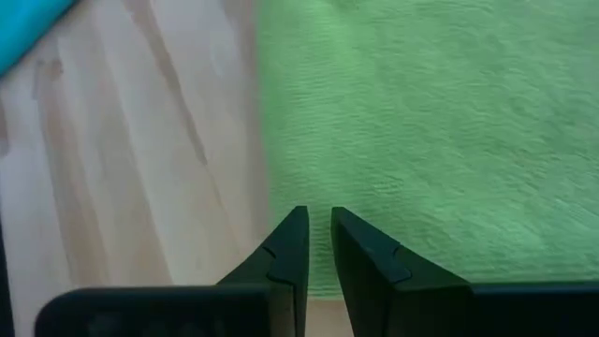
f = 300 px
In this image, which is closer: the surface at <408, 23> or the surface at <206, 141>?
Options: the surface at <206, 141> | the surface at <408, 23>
the surface at <408, 23>
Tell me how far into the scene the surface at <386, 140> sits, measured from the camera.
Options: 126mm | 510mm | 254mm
126mm
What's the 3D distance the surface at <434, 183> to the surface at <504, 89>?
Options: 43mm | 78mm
43mm
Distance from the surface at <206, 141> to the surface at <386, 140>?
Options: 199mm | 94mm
94mm
